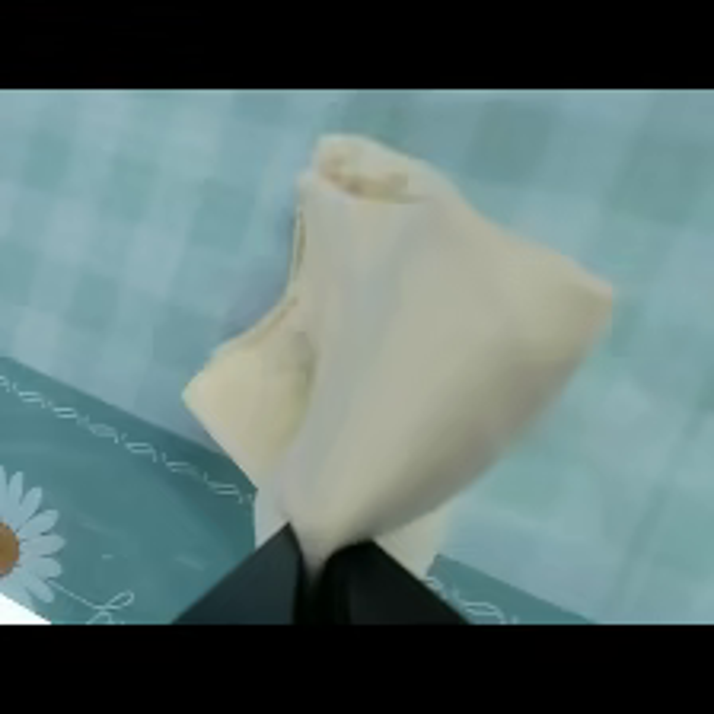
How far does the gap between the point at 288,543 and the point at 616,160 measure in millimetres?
284

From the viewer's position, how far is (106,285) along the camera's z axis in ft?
1.620

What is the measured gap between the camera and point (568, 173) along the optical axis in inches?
14.42

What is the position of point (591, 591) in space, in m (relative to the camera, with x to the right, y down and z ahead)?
(0.146, 0.101, 0.379)

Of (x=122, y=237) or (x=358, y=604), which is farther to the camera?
(x=122, y=237)

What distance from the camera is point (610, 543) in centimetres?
37.5

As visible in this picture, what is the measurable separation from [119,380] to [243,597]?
381mm

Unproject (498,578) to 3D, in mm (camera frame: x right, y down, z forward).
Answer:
(103, 99, 399)

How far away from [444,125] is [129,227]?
21.4cm

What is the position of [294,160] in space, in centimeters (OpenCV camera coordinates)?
(-0.9, -13.8, 42.8)

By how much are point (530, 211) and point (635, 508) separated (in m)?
0.160

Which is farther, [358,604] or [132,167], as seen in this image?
[132,167]

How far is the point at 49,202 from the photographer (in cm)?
51.3

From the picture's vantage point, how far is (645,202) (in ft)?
1.161

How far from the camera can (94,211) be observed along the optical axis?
49.6 centimetres

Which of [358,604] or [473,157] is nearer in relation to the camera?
[358,604]

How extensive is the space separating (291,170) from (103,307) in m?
0.164

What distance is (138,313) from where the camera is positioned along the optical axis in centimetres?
48.6

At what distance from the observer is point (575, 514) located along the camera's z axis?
1.251ft

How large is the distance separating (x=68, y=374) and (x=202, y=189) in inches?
6.60

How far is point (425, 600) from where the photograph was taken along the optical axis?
0.141 metres
